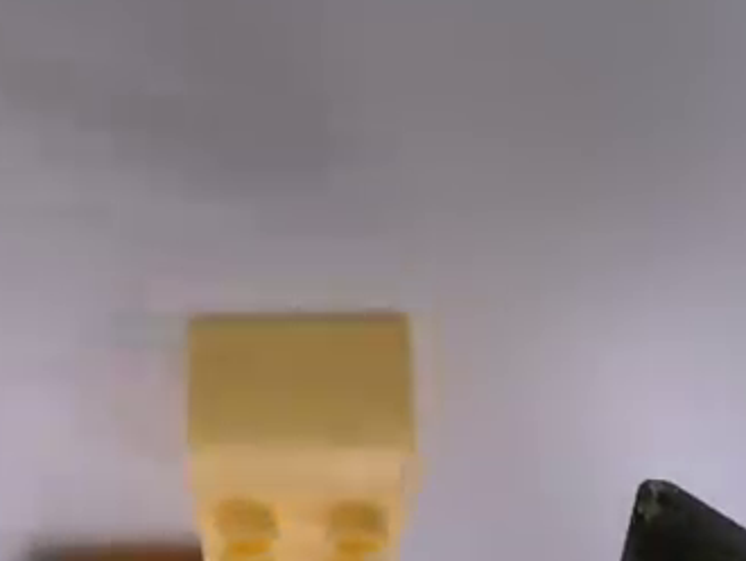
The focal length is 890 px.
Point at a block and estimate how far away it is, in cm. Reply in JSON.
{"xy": [304, 412], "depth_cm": 12.0}
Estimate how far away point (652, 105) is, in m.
0.098
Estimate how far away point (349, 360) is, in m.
0.124
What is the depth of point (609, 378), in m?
0.137
